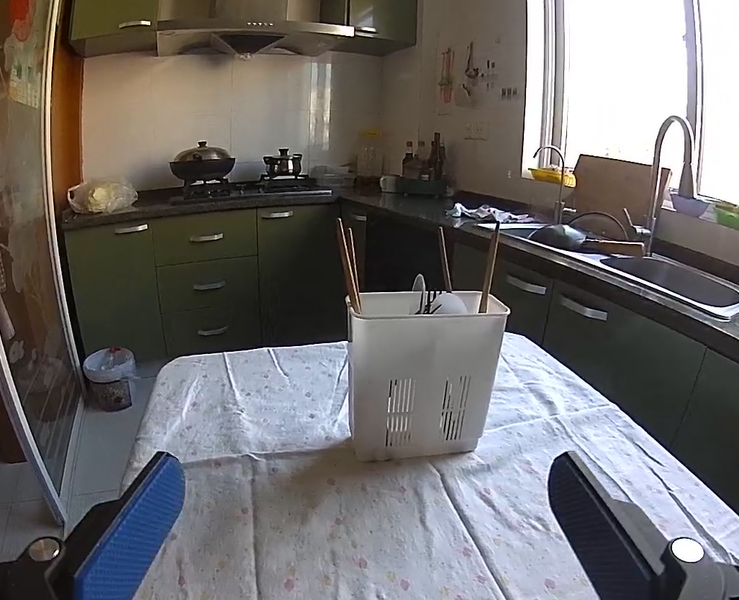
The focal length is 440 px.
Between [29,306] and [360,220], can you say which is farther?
[360,220]

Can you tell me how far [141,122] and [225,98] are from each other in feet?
1.547

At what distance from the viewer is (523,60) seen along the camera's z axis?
5.235ft

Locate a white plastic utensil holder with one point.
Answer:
(424, 375)

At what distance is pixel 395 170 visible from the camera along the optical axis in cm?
244.2

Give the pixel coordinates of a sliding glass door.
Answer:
[17,237]

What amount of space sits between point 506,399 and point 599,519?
487 mm

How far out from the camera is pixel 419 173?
6.904ft

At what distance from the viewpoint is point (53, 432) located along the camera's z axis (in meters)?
1.156

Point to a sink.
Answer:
[680,285]

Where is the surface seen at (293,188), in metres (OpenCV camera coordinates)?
(-0.373, -0.555, 2.120)

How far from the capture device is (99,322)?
1711mm

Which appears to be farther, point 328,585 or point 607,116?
point 607,116

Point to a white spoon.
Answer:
(445,305)

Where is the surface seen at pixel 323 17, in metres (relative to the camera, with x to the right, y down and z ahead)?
(-0.252, -1.602, 2.128)

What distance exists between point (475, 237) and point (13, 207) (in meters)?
1.407

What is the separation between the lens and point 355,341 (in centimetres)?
37.5

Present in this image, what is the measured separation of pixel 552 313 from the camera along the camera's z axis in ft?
3.173

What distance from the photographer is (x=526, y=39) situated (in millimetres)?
1547

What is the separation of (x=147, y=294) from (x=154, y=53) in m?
1.306

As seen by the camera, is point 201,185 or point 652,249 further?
point 201,185
